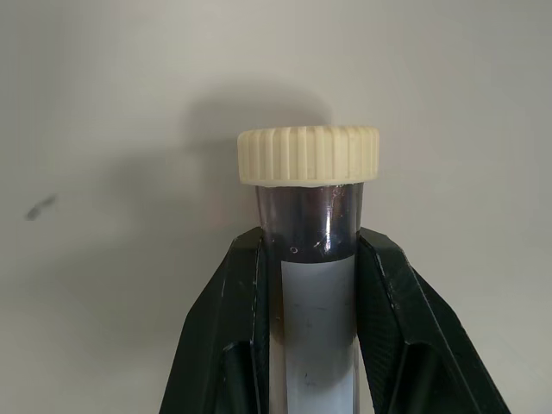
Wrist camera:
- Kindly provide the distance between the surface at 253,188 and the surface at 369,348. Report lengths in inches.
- I get 2.0 in.
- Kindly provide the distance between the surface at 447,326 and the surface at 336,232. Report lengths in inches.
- I get 1.1 in.
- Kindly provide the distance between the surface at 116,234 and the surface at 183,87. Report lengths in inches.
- I get 1.8 in.
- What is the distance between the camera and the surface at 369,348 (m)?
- It's 0.077 m away.
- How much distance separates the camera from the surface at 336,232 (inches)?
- The camera is 3.0 in from the surface at 336,232.
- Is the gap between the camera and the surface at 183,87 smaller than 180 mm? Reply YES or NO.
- YES.
